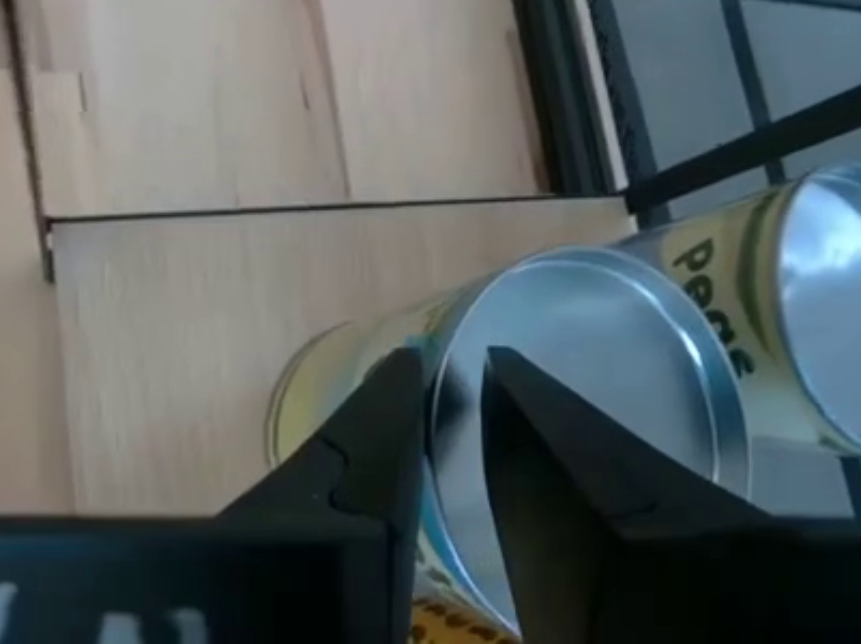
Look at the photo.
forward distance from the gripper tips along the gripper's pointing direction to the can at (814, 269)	0.041 m
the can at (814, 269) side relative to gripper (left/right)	right
